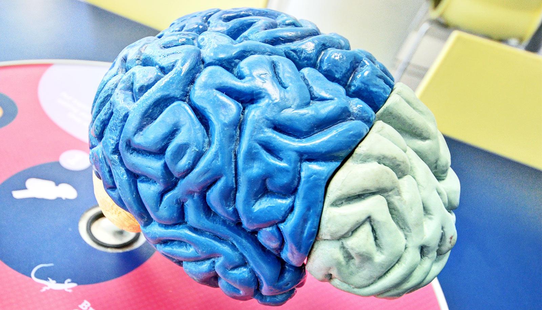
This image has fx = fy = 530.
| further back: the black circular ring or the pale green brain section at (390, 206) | The black circular ring. |
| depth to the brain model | 43.8 cm. |
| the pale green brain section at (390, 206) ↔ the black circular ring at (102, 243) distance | 36.4 cm. |
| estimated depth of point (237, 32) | 50.5 cm. |
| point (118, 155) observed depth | 47.4 cm. |
